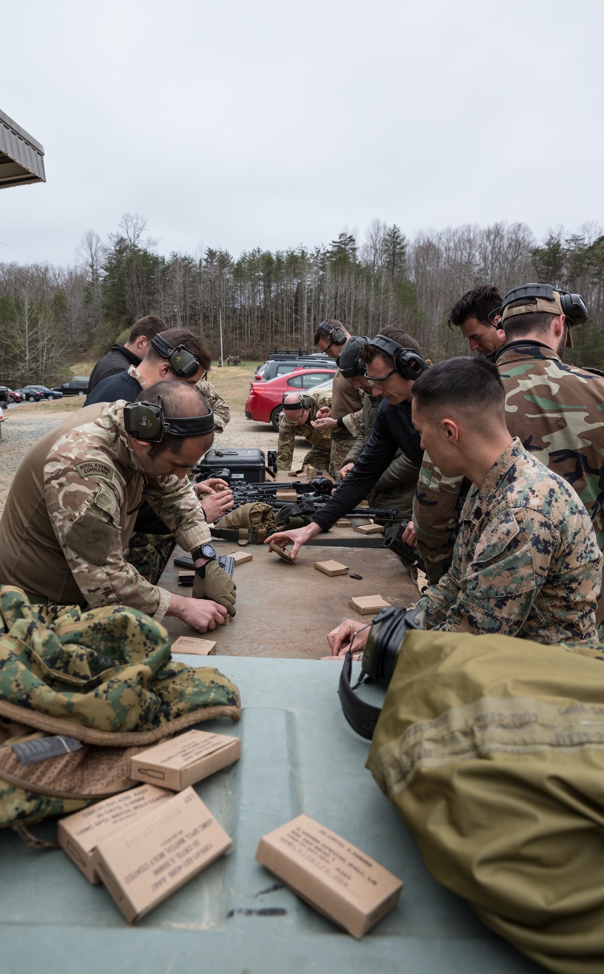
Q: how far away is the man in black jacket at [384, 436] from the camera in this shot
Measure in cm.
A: The image puts the man in black jacket at [384, 436] at a depth of 245.8 cm.
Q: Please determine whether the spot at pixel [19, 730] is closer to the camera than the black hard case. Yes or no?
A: Yes
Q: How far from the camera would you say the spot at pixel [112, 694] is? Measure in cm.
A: The spot at pixel [112, 694] sits 105.1 cm from the camera.
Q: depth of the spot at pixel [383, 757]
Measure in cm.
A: Measured from the camera, the spot at pixel [383, 757] is 96.9 cm away.
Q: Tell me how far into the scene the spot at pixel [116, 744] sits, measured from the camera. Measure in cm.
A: The spot at pixel [116, 744] lies at roughly 105.2 cm from the camera.
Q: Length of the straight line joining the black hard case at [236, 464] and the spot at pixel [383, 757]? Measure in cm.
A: A string stretched from the black hard case at [236, 464] to the spot at pixel [383, 757] would measure 278.4 cm.
